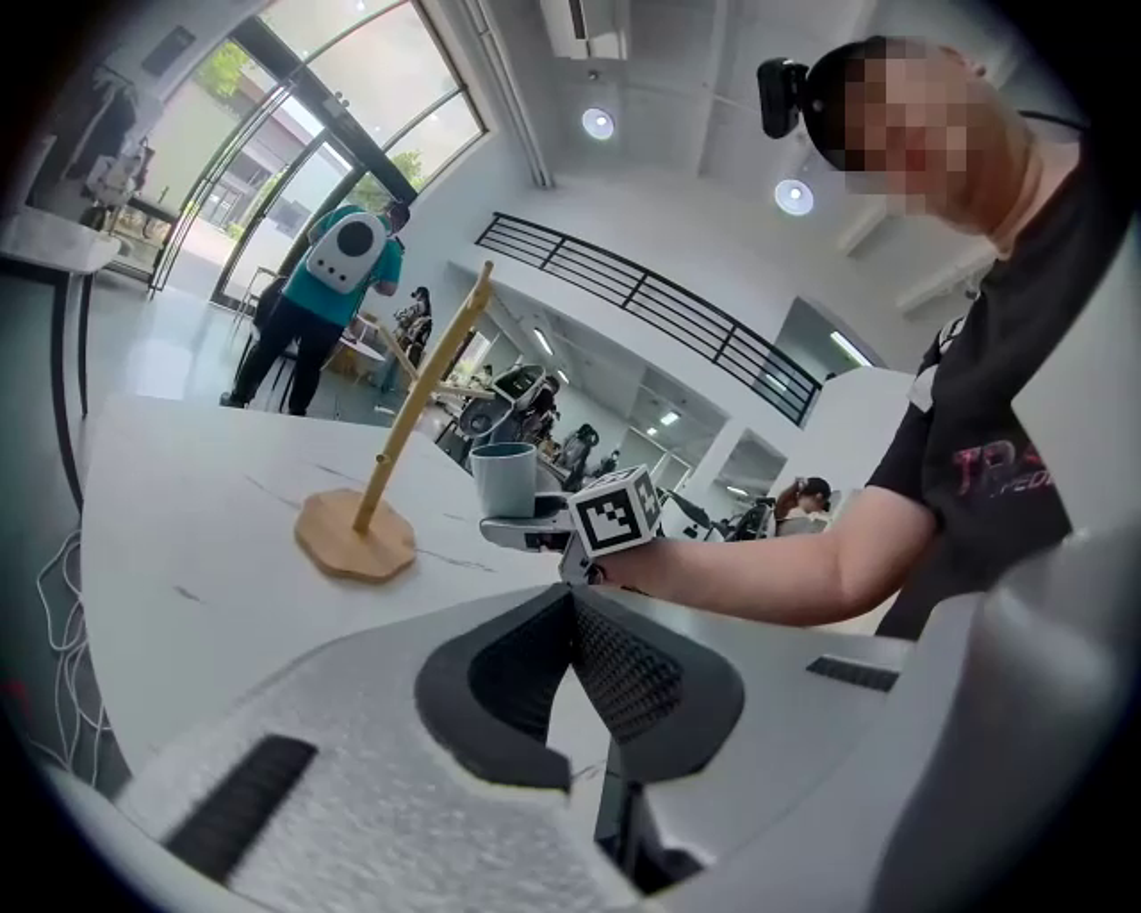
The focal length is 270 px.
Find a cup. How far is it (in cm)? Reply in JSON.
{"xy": [503, 477], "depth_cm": 28.9}
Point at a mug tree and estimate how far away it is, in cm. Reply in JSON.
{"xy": [378, 469], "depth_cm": 26.9}
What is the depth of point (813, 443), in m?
2.66
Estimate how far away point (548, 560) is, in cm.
54.3
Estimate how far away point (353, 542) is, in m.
0.26
